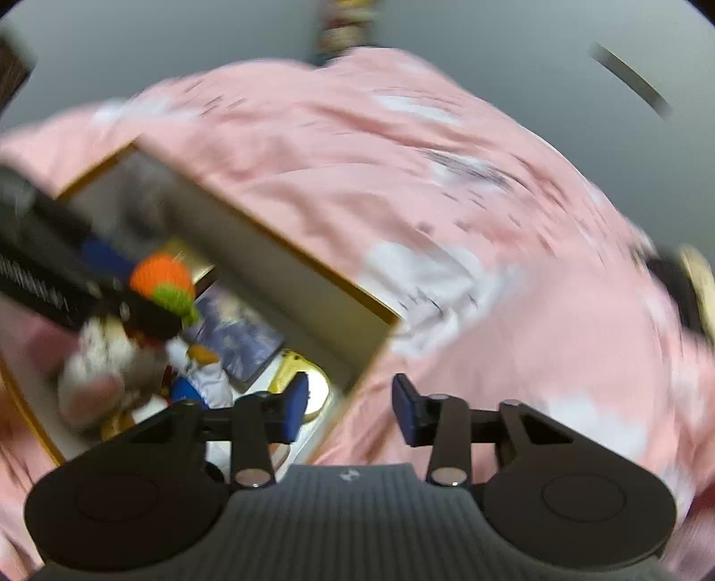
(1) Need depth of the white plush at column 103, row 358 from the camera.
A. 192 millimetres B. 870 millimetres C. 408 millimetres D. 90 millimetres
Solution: A
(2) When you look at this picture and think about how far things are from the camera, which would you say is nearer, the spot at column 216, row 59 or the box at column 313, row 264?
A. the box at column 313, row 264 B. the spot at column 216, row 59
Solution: A
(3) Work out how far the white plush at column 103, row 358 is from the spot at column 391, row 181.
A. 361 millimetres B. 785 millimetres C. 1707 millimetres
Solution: A
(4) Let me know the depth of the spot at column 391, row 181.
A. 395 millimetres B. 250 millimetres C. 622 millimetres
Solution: A
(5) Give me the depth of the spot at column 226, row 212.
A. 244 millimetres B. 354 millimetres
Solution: A
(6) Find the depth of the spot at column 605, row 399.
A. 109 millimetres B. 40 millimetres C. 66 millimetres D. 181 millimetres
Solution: D
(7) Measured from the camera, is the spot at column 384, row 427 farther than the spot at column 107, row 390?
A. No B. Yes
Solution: B
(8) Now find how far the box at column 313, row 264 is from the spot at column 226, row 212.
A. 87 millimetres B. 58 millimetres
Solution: A
